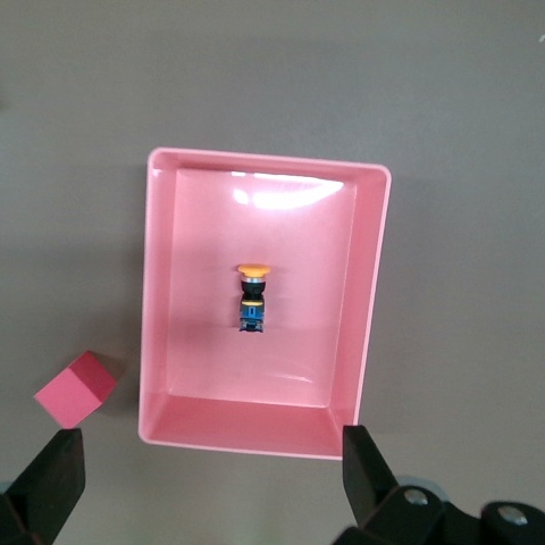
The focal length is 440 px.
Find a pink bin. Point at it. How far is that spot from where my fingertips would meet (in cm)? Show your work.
Where the fingertips would meet: pixel (213, 434), depth ≈ 16.4 cm
Pink bin: pixel (276, 391), depth ≈ 58.1 cm
Ahead = object depth − fingertip depth = 58.1 − 16.4 = 41.7 cm
Right of the fingertips ≈ 5.6 cm
Down from the fingertips ≈ 9.5 cm
Distance = √(ahead² + right² + down²) = √(41.7² + 5.6² + 9.5²) = 43.1 cm
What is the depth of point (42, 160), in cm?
53.5
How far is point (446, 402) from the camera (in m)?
0.58
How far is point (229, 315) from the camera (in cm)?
56.3
